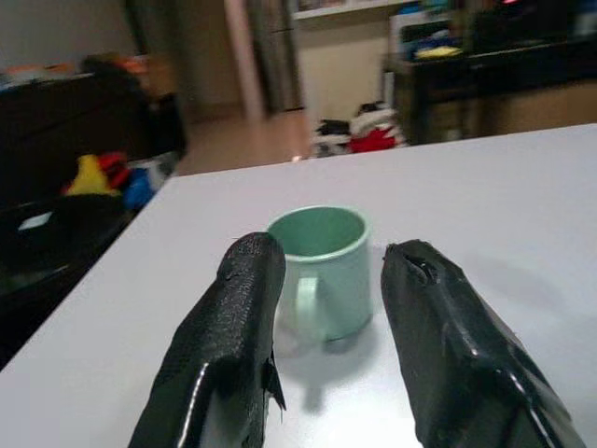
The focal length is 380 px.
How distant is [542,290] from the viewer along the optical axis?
31.9cm

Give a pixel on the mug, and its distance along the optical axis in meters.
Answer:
(322,269), 0.274 meters

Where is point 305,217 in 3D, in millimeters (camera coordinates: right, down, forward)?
(2, -8, 337)

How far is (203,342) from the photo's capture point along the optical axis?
2.39 inches

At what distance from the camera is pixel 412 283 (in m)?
0.080

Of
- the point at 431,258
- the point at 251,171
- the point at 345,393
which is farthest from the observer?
the point at 251,171

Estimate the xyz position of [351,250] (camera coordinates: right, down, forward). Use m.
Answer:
(0.035, 0.018, 0.273)

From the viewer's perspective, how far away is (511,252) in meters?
0.370

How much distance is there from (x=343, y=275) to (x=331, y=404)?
88 mm

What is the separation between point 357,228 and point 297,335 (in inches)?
3.91

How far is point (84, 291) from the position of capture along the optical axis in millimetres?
416

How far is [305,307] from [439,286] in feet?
0.644

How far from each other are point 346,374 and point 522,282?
180mm

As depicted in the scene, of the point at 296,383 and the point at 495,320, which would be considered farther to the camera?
the point at 296,383

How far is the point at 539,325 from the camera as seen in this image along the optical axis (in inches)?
11.29

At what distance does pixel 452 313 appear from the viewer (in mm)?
65

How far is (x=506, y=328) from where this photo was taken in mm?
65

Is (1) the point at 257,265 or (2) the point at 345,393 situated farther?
(2) the point at 345,393
